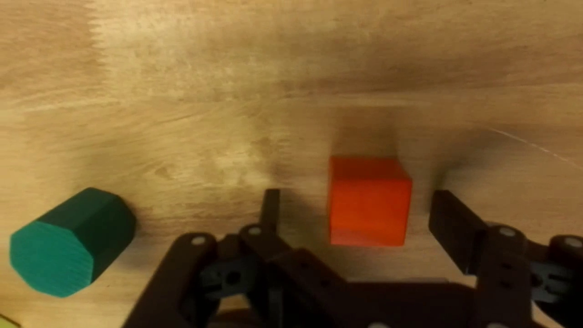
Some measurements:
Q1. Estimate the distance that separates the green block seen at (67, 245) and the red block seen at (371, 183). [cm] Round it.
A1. 13

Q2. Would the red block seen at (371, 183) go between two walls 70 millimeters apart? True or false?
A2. true

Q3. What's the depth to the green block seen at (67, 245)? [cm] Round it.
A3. 14

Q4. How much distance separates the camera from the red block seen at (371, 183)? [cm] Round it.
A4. 13

